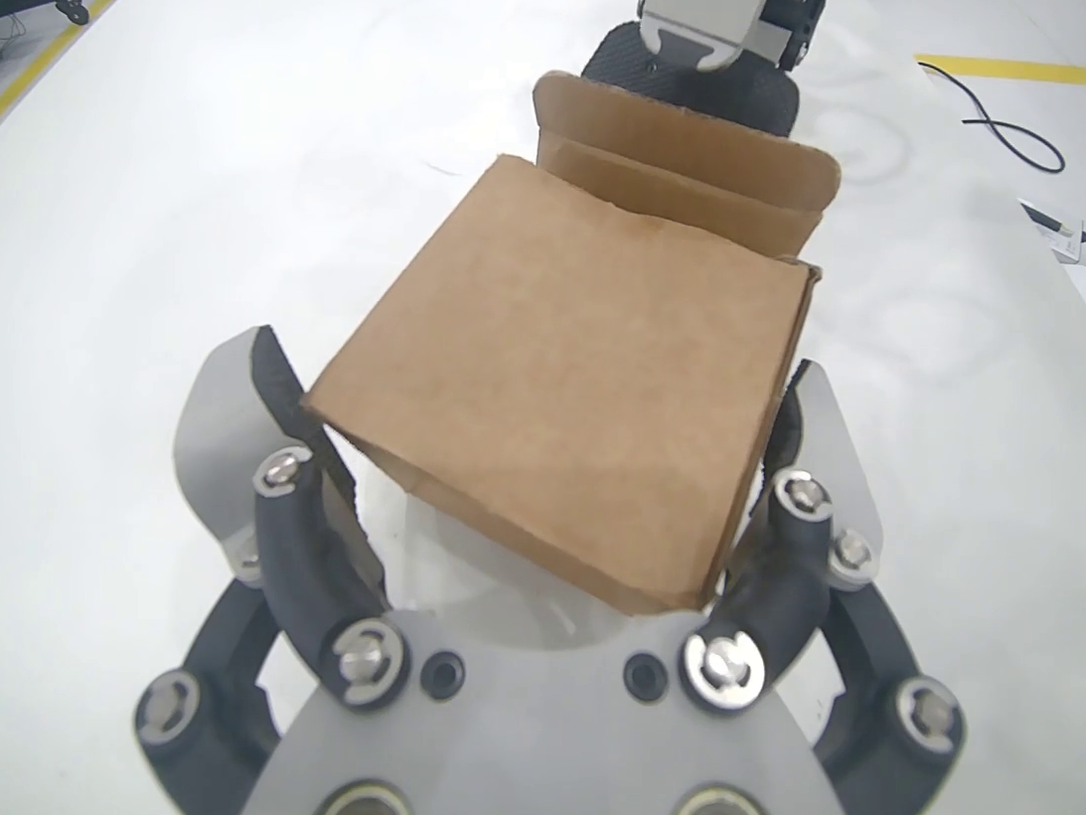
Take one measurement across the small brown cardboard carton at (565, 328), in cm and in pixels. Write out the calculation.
Real span ≈ 8.7 cm
Edge pixels: (402, 273), (778, 400)
Apparent span = √((778 - 402)² + (400 - 273)²) = 397 px
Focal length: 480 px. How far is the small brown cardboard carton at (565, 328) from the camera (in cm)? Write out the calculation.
Depth = focal length × real span / apparent span = 480 × 8.7 / 397 = 10.5 cm
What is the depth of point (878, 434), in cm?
17.2
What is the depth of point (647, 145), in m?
0.111
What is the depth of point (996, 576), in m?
0.145
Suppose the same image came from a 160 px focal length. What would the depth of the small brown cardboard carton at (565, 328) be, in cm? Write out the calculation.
Depth = focal length × real span / apparent span = 160 × 8.7 / 397 = 3.5 cm
